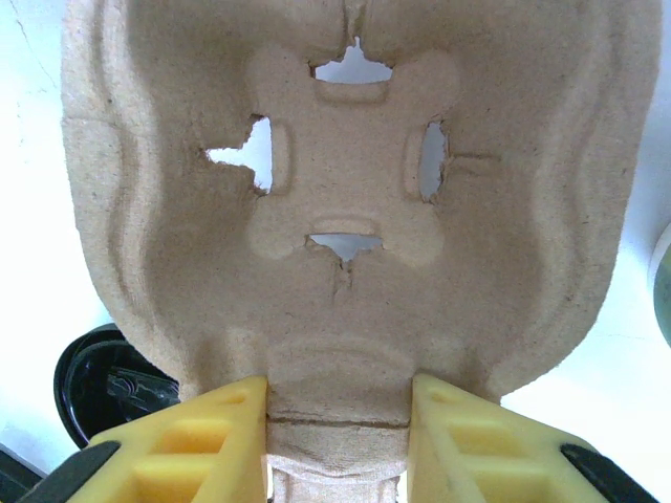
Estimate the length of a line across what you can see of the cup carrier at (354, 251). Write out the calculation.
Actual size ≈ 10.1 cm
Edges: (83, 251), (615, 251)
Size in pixels = 615 - 83 = 532 px
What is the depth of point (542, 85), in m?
0.07
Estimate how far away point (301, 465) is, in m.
0.09
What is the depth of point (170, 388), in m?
0.19
